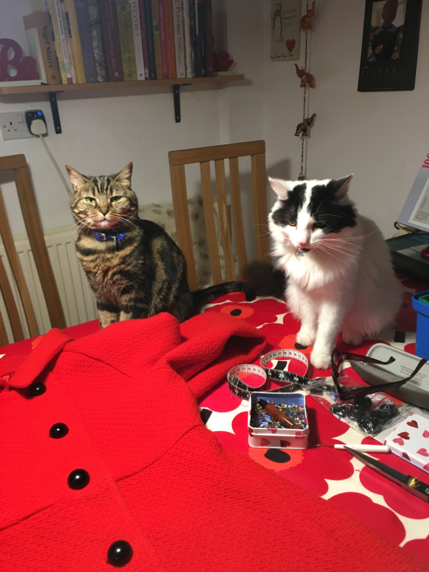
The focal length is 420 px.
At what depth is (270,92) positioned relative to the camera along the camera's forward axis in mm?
2176

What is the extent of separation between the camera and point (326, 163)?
6.45 ft

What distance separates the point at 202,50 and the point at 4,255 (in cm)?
132

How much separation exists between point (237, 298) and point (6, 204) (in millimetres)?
1191

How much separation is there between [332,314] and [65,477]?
67 centimetres

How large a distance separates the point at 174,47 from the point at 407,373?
1.72 metres

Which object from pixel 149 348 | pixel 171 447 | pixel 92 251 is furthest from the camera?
pixel 92 251

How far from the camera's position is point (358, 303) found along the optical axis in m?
1.07

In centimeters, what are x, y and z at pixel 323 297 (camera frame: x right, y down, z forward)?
(27, 3, 102)

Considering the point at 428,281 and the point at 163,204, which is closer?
the point at 428,281

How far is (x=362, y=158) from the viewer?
1.77 meters

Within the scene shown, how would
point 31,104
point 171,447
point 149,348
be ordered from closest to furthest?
point 171,447 → point 149,348 → point 31,104

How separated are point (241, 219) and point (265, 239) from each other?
182 mm

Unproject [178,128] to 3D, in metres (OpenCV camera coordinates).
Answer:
(-0.19, -0.82, 2.18)

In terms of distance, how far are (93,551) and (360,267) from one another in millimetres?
830

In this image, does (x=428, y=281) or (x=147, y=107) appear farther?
(x=147, y=107)

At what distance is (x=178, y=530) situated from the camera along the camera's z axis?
0.58 m

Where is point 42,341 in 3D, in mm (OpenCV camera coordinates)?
(-376, 121, 915)

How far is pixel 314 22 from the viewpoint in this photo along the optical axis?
1.82 m

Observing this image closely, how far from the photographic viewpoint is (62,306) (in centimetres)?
199

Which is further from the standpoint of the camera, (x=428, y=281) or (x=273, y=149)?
(x=273, y=149)

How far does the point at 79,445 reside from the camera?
706 mm

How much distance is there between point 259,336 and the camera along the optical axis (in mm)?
1012
